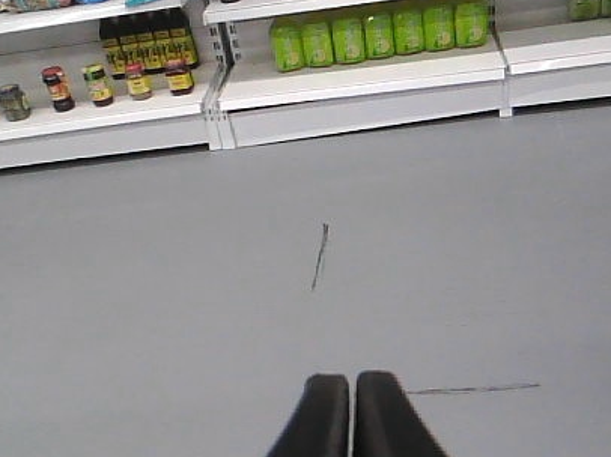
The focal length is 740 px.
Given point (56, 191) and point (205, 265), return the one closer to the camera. point (205, 265)
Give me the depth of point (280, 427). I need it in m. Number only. 1.37
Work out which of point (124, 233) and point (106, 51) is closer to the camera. point (124, 233)
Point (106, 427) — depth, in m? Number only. 1.45
